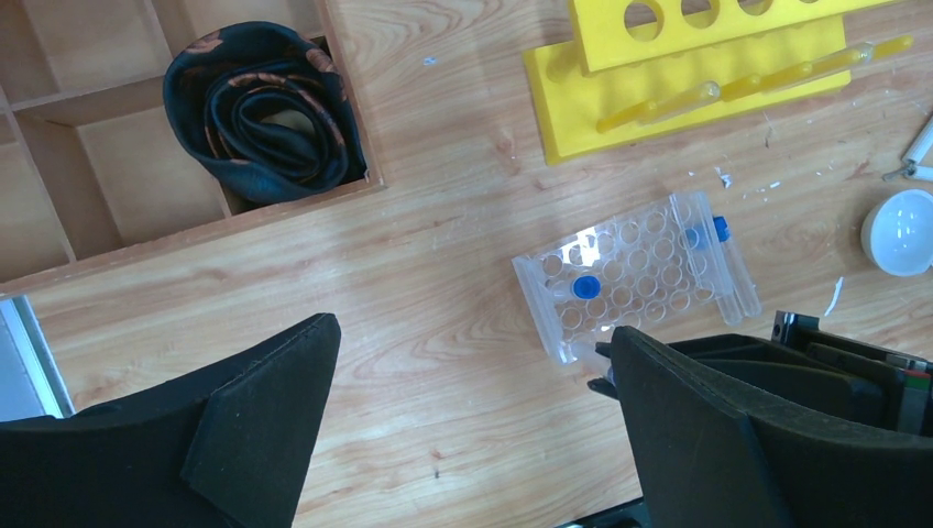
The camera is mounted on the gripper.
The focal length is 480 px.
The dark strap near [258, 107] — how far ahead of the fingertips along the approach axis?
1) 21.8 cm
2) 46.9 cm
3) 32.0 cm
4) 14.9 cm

4)

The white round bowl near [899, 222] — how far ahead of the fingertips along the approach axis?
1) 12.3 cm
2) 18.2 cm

2)

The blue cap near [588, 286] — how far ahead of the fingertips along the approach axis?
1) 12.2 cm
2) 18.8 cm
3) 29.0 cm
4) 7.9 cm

4)

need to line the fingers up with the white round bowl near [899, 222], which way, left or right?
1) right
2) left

1)

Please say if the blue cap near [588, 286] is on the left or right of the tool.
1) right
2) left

1)

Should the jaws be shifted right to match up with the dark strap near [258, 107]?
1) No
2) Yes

1)

